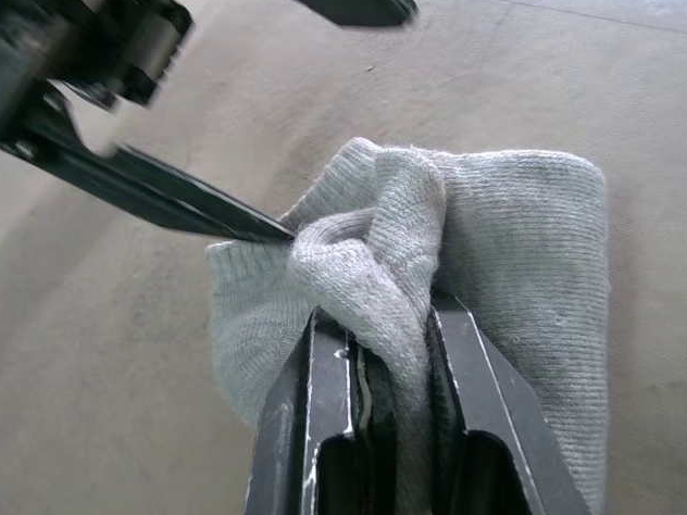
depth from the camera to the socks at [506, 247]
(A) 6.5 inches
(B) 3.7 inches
(B) 3.7 inches

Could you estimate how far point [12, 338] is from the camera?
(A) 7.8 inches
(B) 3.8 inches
(A) 7.8 inches

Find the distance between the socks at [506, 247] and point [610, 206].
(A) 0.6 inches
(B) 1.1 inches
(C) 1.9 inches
(B) 1.1 inches

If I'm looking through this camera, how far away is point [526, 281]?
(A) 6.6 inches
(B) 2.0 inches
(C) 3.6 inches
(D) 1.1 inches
(C) 3.6 inches

